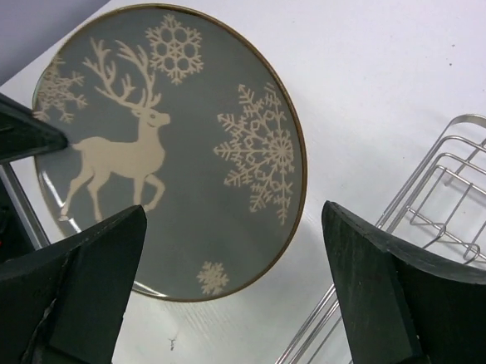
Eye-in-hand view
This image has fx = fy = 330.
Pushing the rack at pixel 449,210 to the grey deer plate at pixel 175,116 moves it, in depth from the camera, closer
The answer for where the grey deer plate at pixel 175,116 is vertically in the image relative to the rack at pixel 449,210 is up.
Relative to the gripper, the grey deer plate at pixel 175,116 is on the left.
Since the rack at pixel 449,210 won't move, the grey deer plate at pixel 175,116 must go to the right in the image to meet it.
